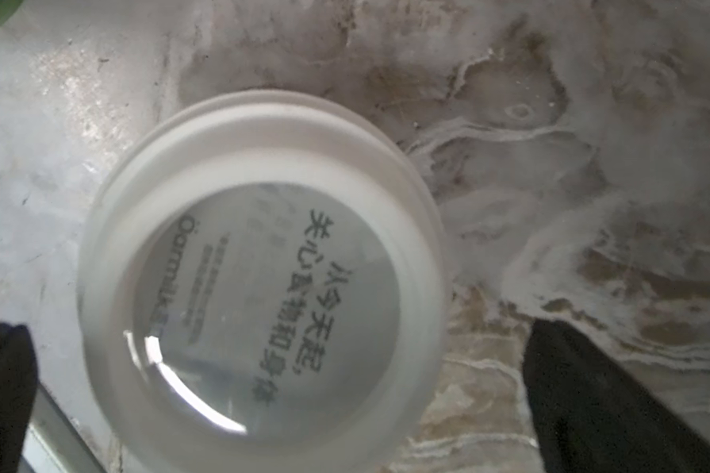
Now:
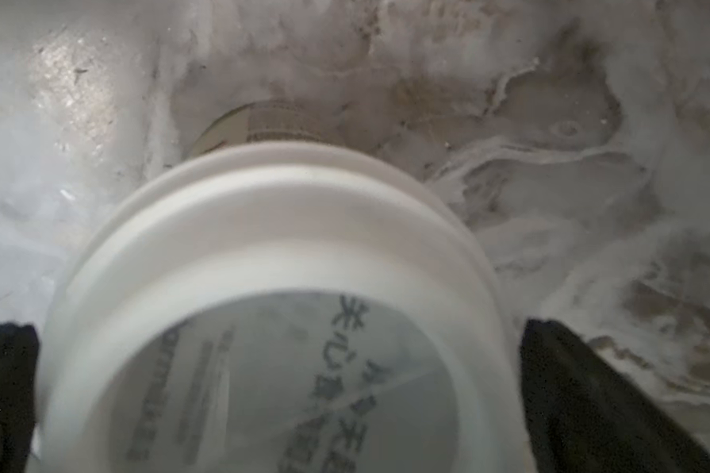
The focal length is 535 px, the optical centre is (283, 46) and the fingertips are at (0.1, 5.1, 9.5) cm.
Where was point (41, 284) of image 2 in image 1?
[66, 246]
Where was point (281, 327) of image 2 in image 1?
[265, 235]
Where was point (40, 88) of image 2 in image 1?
[69, 75]
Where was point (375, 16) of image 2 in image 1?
[351, 13]
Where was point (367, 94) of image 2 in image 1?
[346, 80]
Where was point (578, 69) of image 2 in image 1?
[527, 58]
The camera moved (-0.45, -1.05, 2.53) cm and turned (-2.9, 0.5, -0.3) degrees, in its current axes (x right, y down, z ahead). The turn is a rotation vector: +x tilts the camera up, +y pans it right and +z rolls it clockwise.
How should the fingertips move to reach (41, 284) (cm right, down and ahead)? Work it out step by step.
In image 1: (66, 246)
Lens distortion: small
Without the rotation = (66, 246) rotated by (2.9, -0.5, 0.3) degrees = (63, 215)
Shift in y = 215 - 284 = -69 px
Pixels from centre = 215 - 46 = 169 px
Depth = (focal length · move down - pixels from centre · move ahead) / shift = (535 · (-1.05) - 169 · 2.53) / (-69) = (-561.75 - 427.57) / (-69) = -989.32 / (-69) = 14.3 cm
Right of the camera ≈ -6.5 cm
Down from the camera ≈ 5.9 cm
From the fingertips = (right, down, depth) - fingertips = (-6.5, 5.9, 14.3) - (0.1, 5.1, 9.5) = (-6.6, 0.8, 4.8) cm
Would the fingertips close on that exact spot? no
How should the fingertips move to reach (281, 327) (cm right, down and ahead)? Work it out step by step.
In image 1: (265, 235)
Lens distortion: small
Without the rotation = (265, 235) rotated by (2.9, -0.5, 0.3) degrees = (260, 205)
Shift in y = 205 - 327 = -122 px
Pixels from centre = 205 - 46 = 159 px
Depth = (focal length · move down - pixels from centre · move ahead) / shift = (535 · (-1.05) - 159 · 2.53) / (-122) = (-561.75 - 402.27) / (-122) = -964.02 / (-122) = 7.9 cm
Right of the camera ≈ 0.0 cm
Down from the camera ≈ 3.9 cm
From the fingertips = (right, down, depth) - fingertips = (0.0, 3.9, 7.9) - (0.1, 5.1, 9.5) = (-0.1, -1.2, -1.6) cm
Would the fingertips close on that exact spot? maybe
